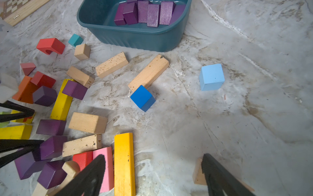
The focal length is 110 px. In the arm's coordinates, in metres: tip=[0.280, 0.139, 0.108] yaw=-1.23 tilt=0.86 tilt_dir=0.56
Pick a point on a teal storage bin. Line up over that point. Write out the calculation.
Teal storage bin: at (135, 39)
Where the gripper would land: (168, 152)
Offset right in the image ≈ -0.052 m
Offset up in the image ≈ 0.188 m
Image right, in the arm's axes = (cos(yaw), sin(yaw)) = (cos(-1.23), sin(-1.23)) = (0.334, -0.942)
Image up, in the arm's axes = (-sin(yaw), cos(yaw)) = (0.942, 0.334)
Move = offset right * image right + offset up * image up = -0.052 * (0.334, -0.942) + 0.188 * (0.942, 0.334) = (0.160, 0.112) m
New position = tip + move = (0.280, 0.139) + (0.160, 0.112) = (0.440, 0.251) m
Distance to move = sqrt(0.160^2 + 0.112^2) = 0.195 m
Lined up before moving (within 0.02 m)? 0.195 >= 0.02, so no
